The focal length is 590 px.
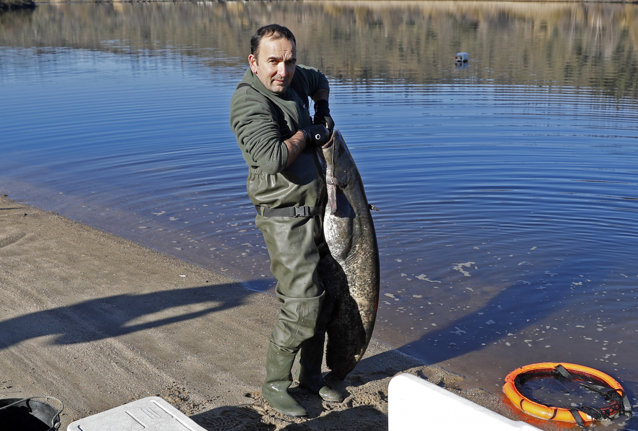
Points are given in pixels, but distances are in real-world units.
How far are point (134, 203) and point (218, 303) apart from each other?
4525 mm

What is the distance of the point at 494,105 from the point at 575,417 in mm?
13996

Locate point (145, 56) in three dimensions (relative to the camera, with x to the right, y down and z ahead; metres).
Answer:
(-9.30, -8.53, 31.83)

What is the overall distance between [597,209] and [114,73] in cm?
2235

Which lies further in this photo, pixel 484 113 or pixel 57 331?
pixel 484 113

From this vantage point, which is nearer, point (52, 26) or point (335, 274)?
point (335, 274)

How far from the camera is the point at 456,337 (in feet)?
18.7

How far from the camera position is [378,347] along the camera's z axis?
5.30m

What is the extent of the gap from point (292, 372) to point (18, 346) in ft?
7.58

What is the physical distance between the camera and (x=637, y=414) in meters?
4.46

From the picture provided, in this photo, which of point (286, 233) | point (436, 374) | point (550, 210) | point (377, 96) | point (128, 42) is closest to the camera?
point (286, 233)

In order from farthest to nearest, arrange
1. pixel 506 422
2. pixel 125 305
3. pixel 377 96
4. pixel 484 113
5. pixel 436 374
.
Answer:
pixel 377 96, pixel 484 113, pixel 125 305, pixel 436 374, pixel 506 422

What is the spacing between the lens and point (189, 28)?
49625 mm

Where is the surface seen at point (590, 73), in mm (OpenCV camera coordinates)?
(10650, -5570, 23203)

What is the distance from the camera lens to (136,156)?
42.3 ft

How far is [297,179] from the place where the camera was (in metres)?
3.82

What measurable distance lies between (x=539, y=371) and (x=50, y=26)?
55.1 m

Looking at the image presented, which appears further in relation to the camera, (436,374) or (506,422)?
(436,374)

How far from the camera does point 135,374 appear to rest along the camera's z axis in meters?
4.58

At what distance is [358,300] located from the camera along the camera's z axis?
4262mm

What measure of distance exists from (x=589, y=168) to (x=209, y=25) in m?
46.5

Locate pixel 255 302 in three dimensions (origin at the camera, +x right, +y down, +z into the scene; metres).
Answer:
(-0.65, 0.89, 6.09)

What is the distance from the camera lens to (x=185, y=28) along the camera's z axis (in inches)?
1934
